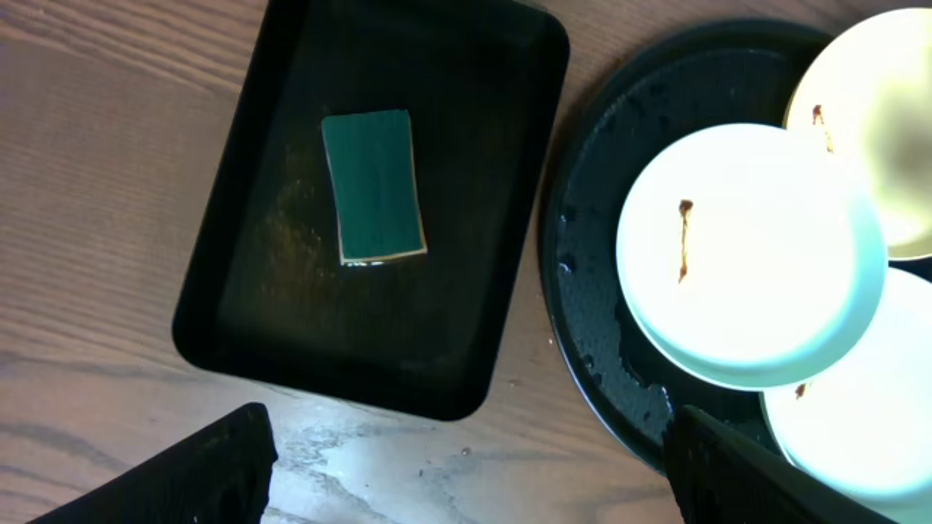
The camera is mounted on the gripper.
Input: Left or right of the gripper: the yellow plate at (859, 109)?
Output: Right
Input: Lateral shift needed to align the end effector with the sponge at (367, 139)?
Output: Left by 6.3 cm
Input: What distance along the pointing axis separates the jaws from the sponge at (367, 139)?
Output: 22.4 cm
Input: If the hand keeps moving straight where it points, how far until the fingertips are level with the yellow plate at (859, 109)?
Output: 31.9 cm
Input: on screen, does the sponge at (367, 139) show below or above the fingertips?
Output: Above
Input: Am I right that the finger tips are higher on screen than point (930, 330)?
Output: No
